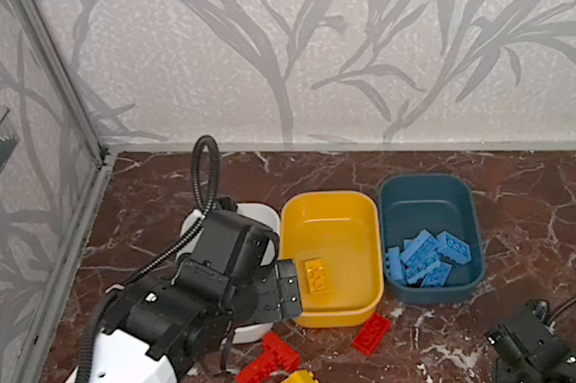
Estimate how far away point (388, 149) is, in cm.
125.7
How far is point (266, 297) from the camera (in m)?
0.69
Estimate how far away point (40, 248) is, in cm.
108.6
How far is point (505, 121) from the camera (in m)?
1.23
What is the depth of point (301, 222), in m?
1.07
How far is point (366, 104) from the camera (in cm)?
119.8
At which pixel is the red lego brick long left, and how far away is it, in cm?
(253, 375), 90.3 cm
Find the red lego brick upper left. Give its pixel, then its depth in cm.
(277, 355), 91.9 cm
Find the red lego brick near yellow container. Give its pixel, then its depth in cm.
(378, 326), 96.1 cm
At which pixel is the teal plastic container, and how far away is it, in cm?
(411, 204), 113.2 cm
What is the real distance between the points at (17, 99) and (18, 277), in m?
0.29
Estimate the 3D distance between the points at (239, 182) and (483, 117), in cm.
49.6
